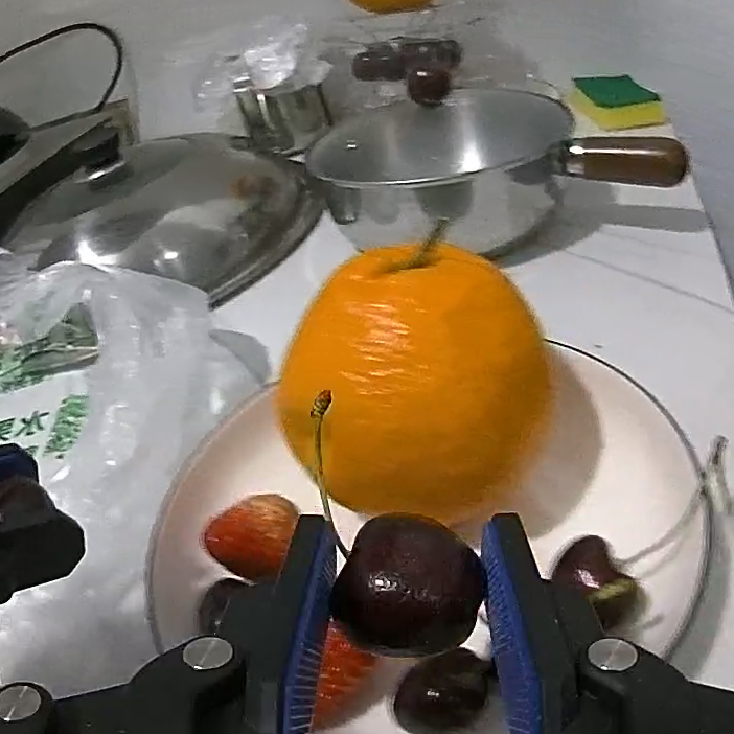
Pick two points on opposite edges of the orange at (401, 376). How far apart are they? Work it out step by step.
True span ~ 8.1 cm
Endpoints: (296, 335), (543, 433)
Span in the image = sqrt((543 - 296)**2 + (433 - 335)**2) = 266 px
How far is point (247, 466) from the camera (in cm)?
24.9
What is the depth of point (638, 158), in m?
0.331
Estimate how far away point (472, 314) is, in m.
0.183
